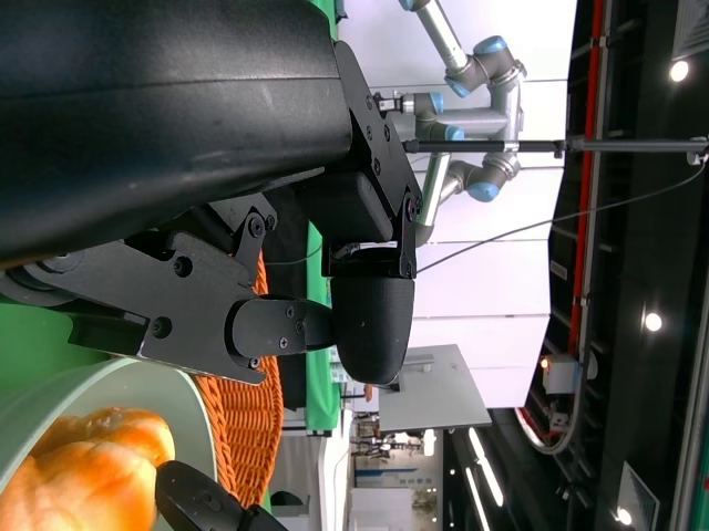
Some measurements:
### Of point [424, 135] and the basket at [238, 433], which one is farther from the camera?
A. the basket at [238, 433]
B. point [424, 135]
B.

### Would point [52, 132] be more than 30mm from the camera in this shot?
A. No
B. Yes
B.

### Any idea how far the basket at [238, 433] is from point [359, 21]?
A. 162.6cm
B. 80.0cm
A.

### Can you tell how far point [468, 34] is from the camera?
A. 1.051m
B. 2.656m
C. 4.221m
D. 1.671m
D.

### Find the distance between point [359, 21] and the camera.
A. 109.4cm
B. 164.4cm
B.

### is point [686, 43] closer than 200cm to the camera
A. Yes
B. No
B.

